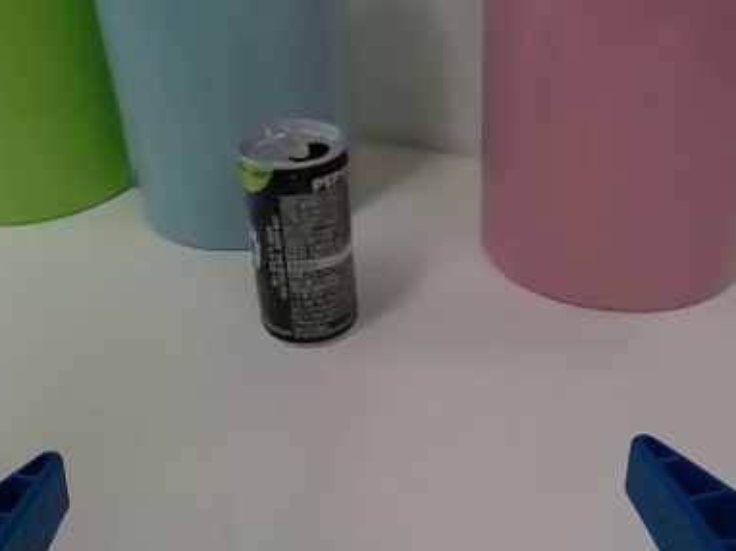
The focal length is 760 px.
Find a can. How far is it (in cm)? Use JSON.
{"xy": [301, 230], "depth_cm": 35.3}
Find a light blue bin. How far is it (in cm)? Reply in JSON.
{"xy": [218, 35], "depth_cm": 40.8}
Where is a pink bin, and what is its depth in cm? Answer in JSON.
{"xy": [650, 54], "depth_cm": 32.5}
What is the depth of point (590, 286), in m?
0.395
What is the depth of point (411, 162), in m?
0.580
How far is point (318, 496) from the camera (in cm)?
30.5
